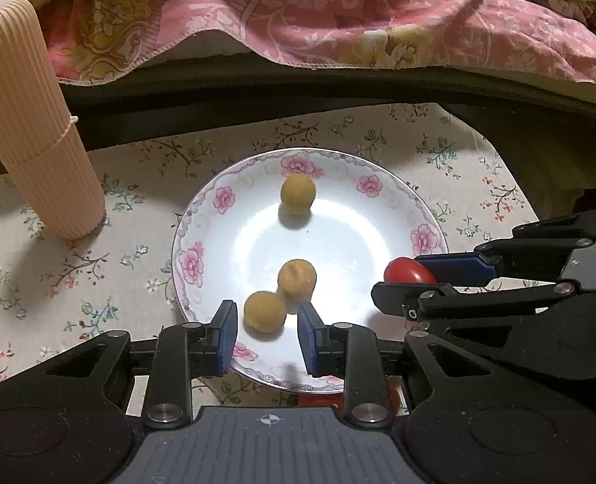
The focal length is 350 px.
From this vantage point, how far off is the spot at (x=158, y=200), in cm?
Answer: 27.1 cm
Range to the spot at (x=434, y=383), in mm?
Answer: 70 mm
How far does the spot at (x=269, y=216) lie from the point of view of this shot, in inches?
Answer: 10.2 in
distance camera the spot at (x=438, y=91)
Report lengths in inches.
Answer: 12.1 in
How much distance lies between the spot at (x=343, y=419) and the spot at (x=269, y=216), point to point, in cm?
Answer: 20.6 cm
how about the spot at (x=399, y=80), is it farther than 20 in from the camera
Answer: No
